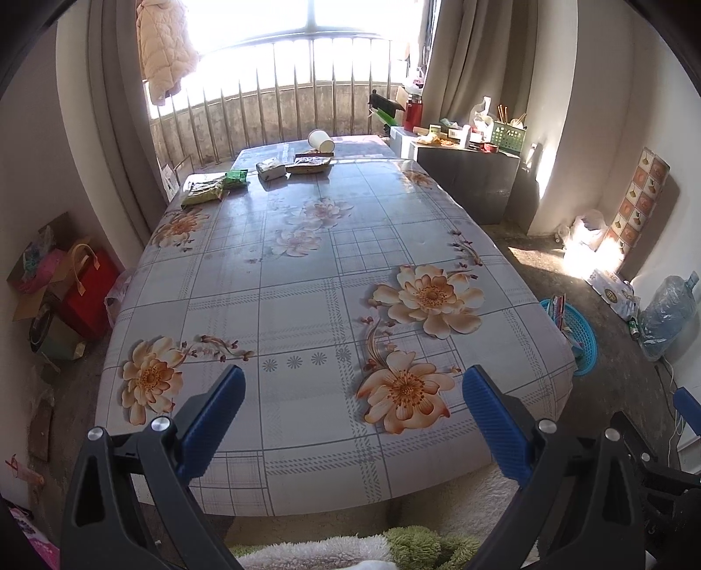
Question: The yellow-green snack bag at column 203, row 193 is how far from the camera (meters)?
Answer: 0.471 meters.

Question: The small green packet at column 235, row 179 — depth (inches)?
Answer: 19.7 inches.

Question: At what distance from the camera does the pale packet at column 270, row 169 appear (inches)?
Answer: 20.3 inches.

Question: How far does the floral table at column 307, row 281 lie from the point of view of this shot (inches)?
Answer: 12.7 inches.

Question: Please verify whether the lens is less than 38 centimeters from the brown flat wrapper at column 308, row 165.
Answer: No.

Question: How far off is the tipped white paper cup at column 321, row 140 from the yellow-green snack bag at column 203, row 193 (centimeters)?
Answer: 42.9 centimeters.

